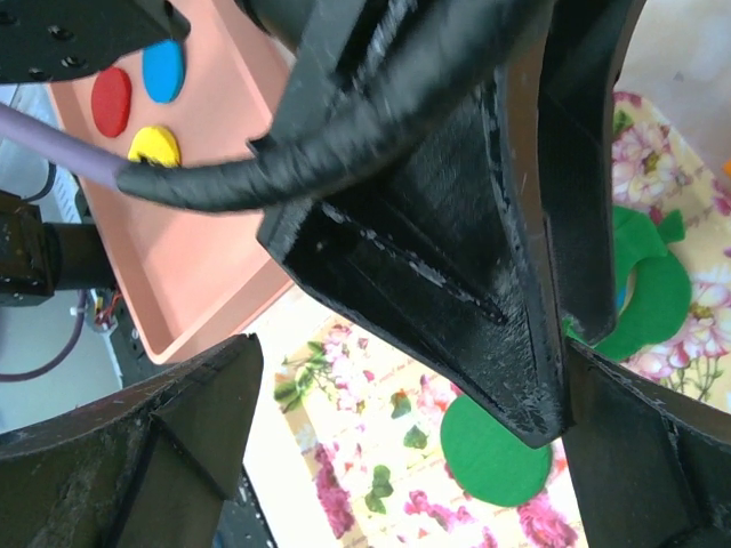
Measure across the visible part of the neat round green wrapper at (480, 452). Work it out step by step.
True size ≈ 6.2 cm
Edge pixels: (441, 428), (540, 489)
Size in the image = √((540 - 441)² + (489 - 428)²) = 116 px
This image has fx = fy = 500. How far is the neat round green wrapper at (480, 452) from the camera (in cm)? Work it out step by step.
Depth = focal length · true size / size in the image = 500 · 6.2 / 116 = 26.7 cm
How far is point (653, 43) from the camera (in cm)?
22.2
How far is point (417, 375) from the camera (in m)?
0.297
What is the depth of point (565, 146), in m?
0.141
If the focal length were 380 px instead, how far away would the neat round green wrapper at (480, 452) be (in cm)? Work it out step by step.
Depth = focal length · true size / size in the image = 380 · 6.2 / 116 = 20.3 cm
